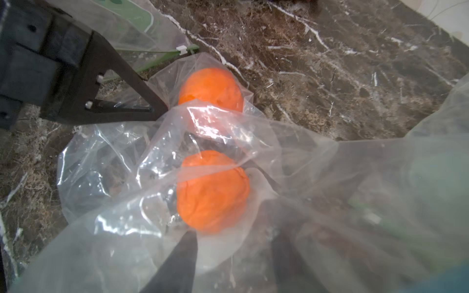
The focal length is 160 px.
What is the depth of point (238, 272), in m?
0.168
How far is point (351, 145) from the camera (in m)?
0.218
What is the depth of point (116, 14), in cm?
30.2
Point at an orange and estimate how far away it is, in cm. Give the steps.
Pixel: (210, 86)
Opposite edges: (183, 84), (240, 91)
Apparent size = sqrt((240 - 183)^2 + (91 - 84)^2) = 57 px
Real size ≈ 6.2 cm
Depth = focal length * real size / apparent size = 160 * 6.2 / 57 = 17.4 cm
